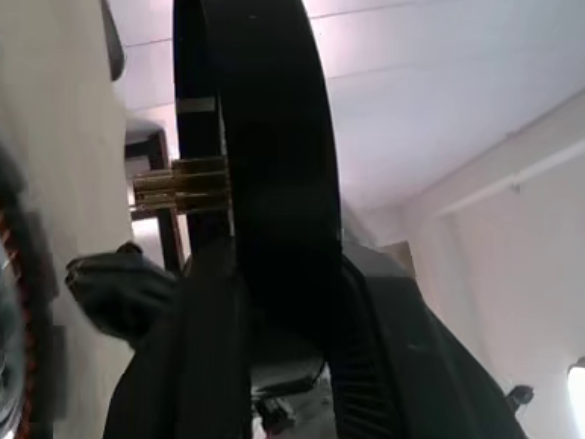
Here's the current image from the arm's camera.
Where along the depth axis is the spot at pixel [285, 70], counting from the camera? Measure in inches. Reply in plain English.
Measured from the camera, the spot at pixel [285, 70] is 3.4 in away.
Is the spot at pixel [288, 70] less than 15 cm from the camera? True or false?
true
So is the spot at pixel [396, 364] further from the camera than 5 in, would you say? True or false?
false
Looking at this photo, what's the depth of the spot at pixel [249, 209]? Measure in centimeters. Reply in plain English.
Seen from the camera, the spot at pixel [249, 209] lies at a depth of 8.2 cm.
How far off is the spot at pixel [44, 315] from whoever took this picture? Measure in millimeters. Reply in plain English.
Seen from the camera, the spot at pixel [44, 315] lies at a depth of 206 mm.
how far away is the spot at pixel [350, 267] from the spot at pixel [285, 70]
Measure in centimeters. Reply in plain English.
As the crow flies, the spot at pixel [285, 70] to the spot at pixel [350, 267] is 3.0 cm.
